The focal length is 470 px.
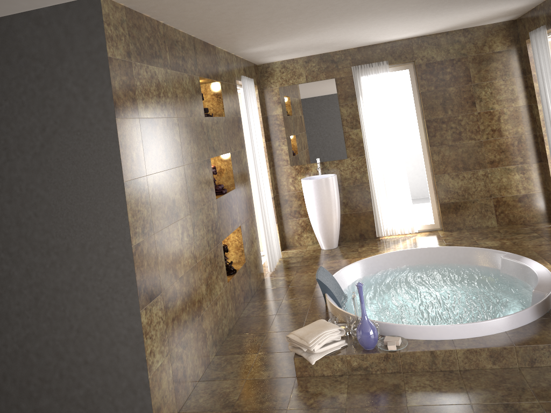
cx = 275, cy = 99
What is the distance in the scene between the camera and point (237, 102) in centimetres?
512

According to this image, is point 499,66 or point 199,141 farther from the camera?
point 499,66

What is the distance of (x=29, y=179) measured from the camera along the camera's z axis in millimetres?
2713

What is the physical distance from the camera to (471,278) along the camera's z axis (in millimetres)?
3997

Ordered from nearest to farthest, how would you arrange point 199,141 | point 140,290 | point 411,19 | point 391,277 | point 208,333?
point 140,290 < point 208,333 < point 199,141 < point 391,277 < point 411,19

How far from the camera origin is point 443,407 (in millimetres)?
2471

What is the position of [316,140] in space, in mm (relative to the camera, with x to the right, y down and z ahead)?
(549, 548, 6206)

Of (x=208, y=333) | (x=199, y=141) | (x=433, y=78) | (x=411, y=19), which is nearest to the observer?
(x=208, y=333)

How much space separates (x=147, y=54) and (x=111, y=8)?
450 millimetres

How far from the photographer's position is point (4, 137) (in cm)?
275

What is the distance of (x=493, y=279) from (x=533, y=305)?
0.90m

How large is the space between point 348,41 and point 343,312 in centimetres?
316

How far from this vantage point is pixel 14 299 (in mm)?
2706

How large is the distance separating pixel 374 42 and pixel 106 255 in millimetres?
4299

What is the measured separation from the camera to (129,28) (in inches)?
116

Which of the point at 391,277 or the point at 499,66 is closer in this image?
the point at 391,277

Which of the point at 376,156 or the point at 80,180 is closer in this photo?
the point at 80,180

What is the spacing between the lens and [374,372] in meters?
2.89

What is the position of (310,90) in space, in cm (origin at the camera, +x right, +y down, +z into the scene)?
(47, -12, 624)

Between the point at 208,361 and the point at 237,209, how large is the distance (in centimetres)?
144

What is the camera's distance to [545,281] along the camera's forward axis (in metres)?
3.39

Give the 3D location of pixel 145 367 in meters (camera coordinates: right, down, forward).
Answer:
(-0.71, 1.46, 2.53)

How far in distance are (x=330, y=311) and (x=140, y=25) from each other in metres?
2.58
